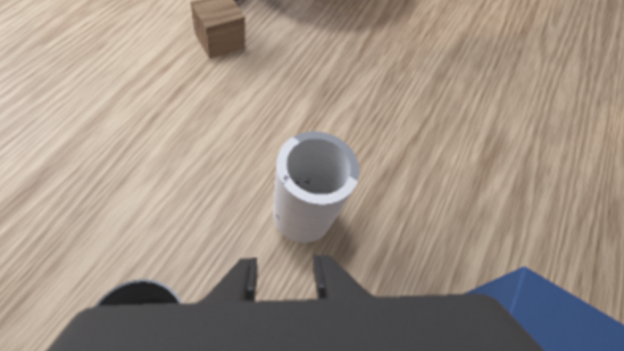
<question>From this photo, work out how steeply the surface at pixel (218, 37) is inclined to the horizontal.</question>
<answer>90 degrees</answer>
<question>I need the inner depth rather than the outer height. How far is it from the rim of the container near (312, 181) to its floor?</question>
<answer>0.057 m</answer>
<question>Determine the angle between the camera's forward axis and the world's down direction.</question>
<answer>30 degrees</answer>
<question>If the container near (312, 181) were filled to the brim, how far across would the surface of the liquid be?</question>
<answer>0.031 m</answer>
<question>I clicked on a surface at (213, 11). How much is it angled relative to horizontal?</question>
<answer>0 degrees</answer>
